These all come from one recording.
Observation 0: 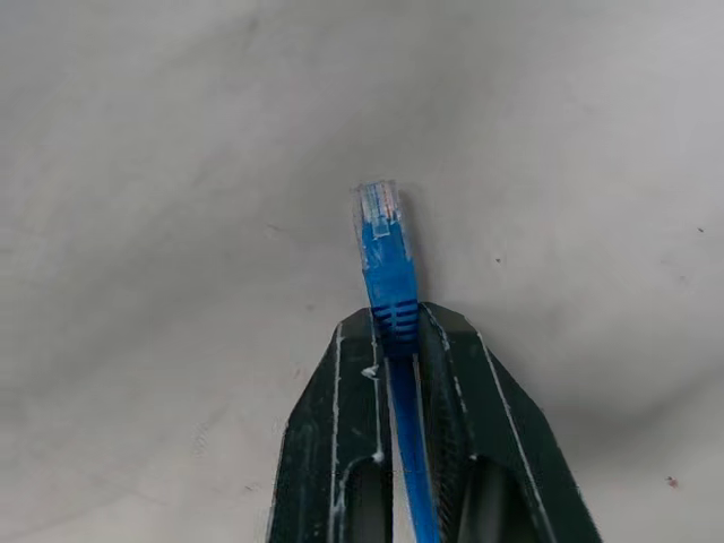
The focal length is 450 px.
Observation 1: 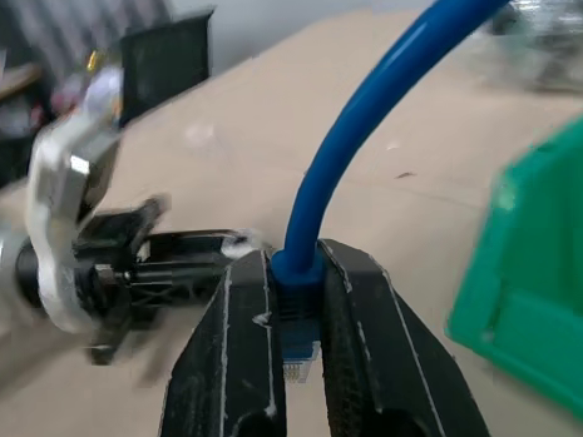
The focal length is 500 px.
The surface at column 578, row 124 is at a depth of 8 in.
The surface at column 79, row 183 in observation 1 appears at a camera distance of 8 in.
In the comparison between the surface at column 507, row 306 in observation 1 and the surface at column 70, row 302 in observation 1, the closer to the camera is the surface at column 507, row 306 in observation 1.
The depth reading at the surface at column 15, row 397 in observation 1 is 10 in.
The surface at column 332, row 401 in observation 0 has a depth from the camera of 3 in.
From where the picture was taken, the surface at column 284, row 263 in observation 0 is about 4 in away.
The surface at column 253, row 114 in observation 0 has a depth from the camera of 5 in.
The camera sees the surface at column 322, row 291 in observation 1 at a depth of 3 in.
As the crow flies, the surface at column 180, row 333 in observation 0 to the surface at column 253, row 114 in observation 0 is 2 in.
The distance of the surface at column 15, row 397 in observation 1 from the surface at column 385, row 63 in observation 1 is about 11 in.
